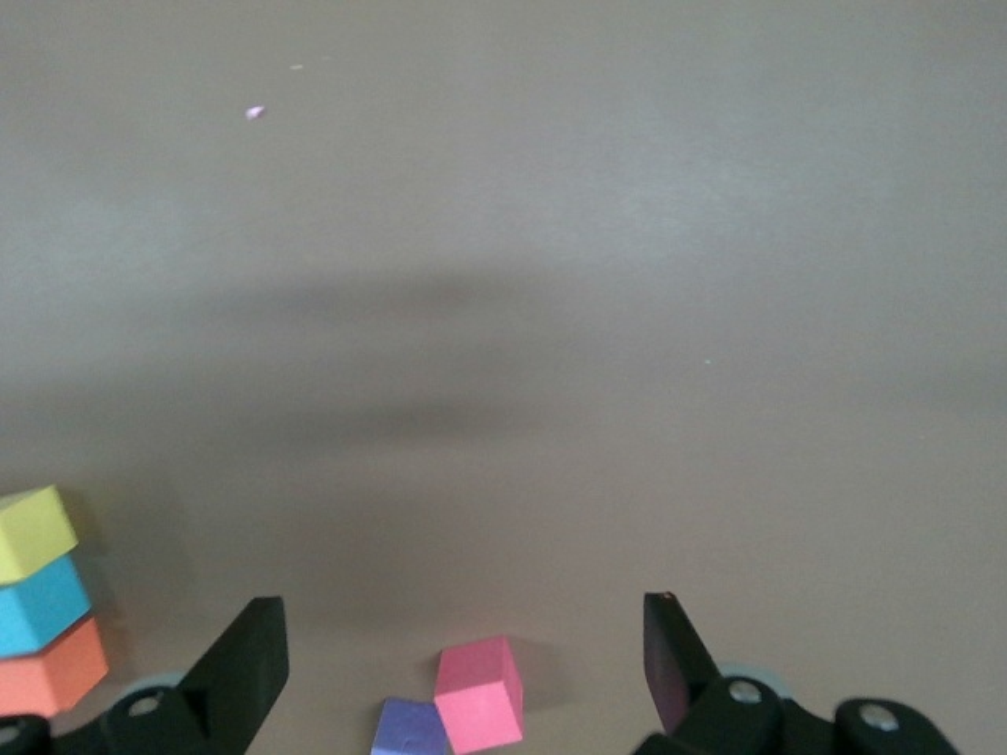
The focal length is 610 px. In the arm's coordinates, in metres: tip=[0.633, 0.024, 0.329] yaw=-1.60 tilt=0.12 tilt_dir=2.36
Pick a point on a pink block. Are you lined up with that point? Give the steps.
Pink block: at (477, 692)
Spot straight below the gripper: (524, 369)
Gap right in the picture ≈ -0.038 m
Gap up in the picture ≈ -0.252 m
Picture right, in the arm's axes = (cos(yaw), sin(yaw)) = (cos(-1.60), sin(-1.60)) = (-0.029, -1.000)
Picture up, in the arm's axes = (-sin(yaw), cos(yaw)) = (1.000, -0.029)
Move = gap right × picture right + gap up × picture up = -0.038 × (-0.029, -1.000) + (-0.252) × (1.000, -0.029) = (-0.251, 0.045) m
New position = tip + move = (0.633, 0.024) + (-0.251, 0.045) = (0.382, 0.069) m
Distance to move = √((-0.251)² + 0.045²) = 0.255 m
Lined up (within 0.02 m)? 0.255 ≥ 0.02, so no
